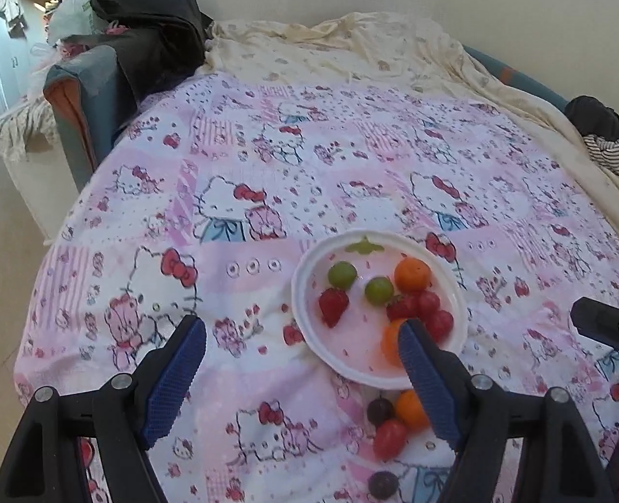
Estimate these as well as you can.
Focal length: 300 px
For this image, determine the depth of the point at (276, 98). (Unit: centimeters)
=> Depth: 66.3 centimeters.
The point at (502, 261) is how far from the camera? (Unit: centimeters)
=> It's roughly 36.6 centimeters from the lens.
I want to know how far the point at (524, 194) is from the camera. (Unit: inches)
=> 19.4 inches, roughly.
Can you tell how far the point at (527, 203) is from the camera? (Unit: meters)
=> 0.470 meters from the camera.
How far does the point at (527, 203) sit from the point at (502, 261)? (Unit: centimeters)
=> Just about 21.3 centimeters.
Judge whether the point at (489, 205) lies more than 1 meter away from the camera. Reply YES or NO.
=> NO
